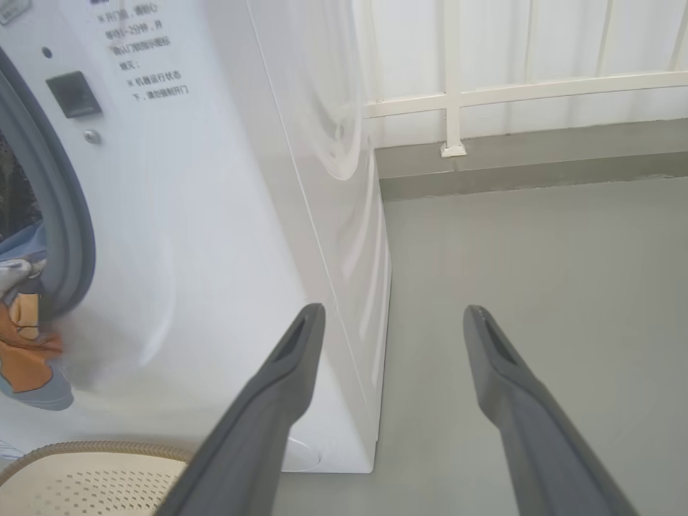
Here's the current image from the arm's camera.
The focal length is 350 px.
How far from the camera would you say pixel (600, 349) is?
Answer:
I'd estimate 45.7 centimetres.
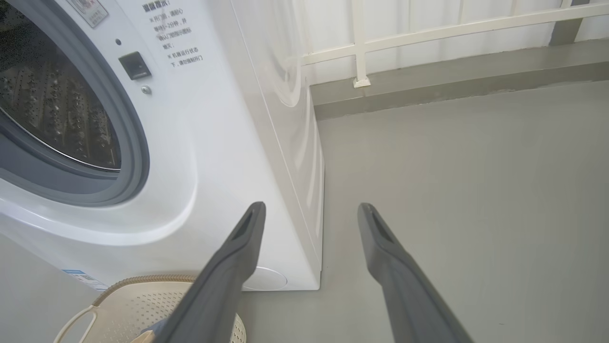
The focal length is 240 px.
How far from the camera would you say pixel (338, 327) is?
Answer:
I'd estimate 39.3 centimetres.
